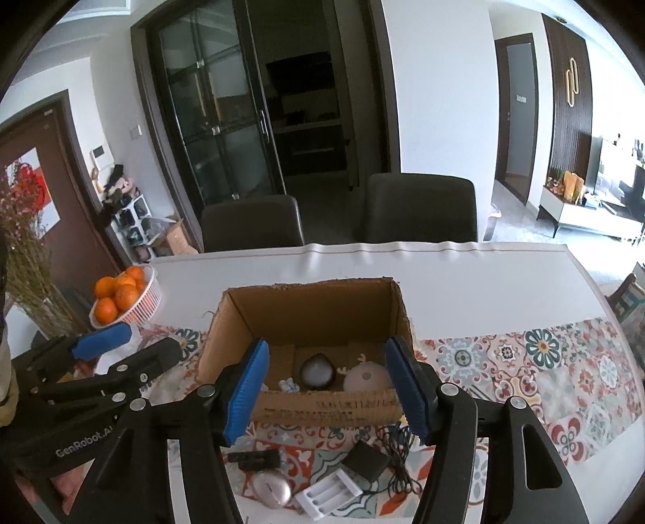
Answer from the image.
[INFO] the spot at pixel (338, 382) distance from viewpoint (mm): 350
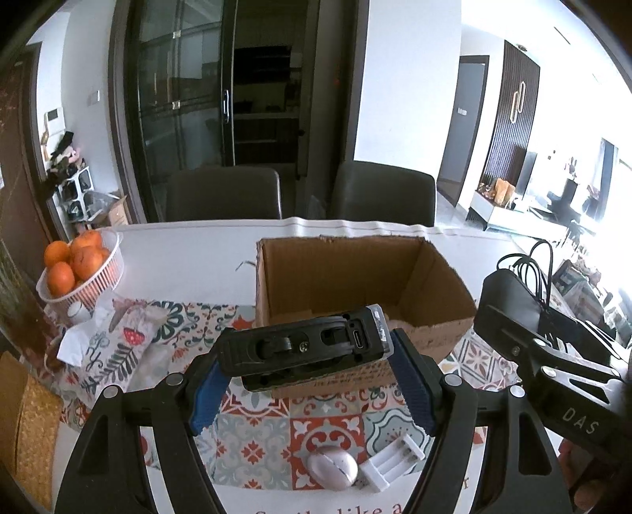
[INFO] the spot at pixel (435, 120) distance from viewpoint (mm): 1140
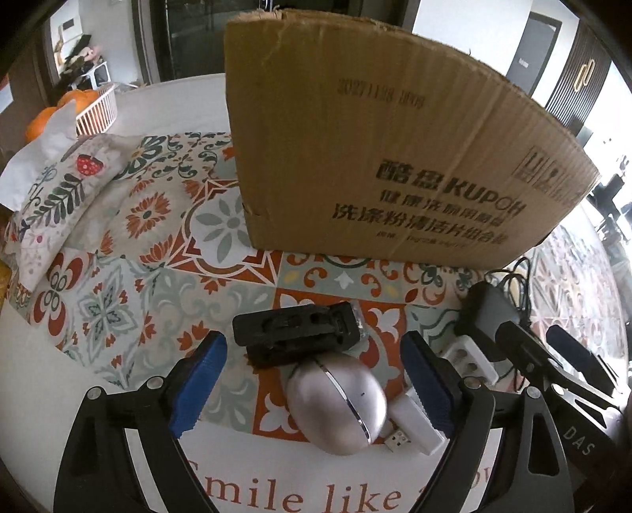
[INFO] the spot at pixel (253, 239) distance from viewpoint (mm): 162
